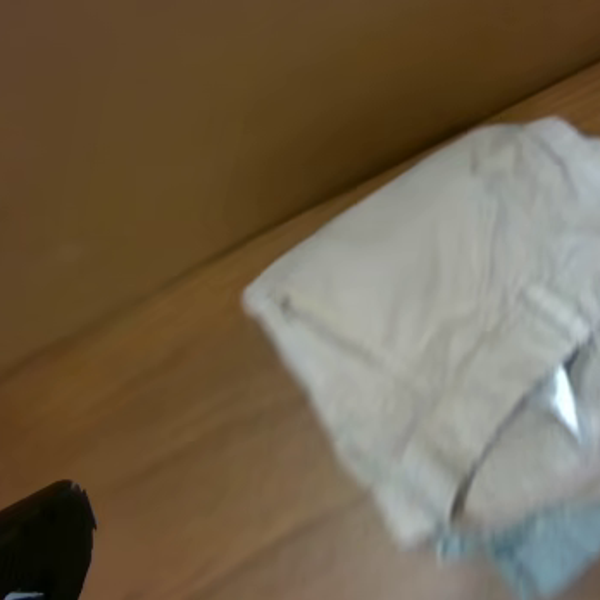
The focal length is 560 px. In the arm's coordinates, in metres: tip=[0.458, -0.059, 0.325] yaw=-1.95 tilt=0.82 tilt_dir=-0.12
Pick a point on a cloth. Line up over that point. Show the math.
Cloth: at (512, 287)
Where the gripper would land: (470, 515)
Gap right in the picture ≈ 0.036 m
Gap up in the picture ≈ 0.138 m
Picture right, in the arm's axes = (cos(yaw), sin(yaw)) = (cos(-1.95), sin(-1.95)) = (-0.370, -0.929)
Picture up, in the arm's axes = (-sin(yaw), cos(yaw)) = (0.929, -0.370)
Move = gap right * picture right + gap up * picture up = 0.036 * (-0.370, -0.929) + 0.138 * (0.929, -0.370) = (0.115, -0.085) m
Target = tip + move = (0.458, -0.059) + (0.115, -0.085) = (0.573, -0.144) m
Length of the move = sqrt(0.115^2 + (-0.085)^2) = 0.143 m
Already lined up (within 0.02 m)? 0.143 >= 0.02, so no
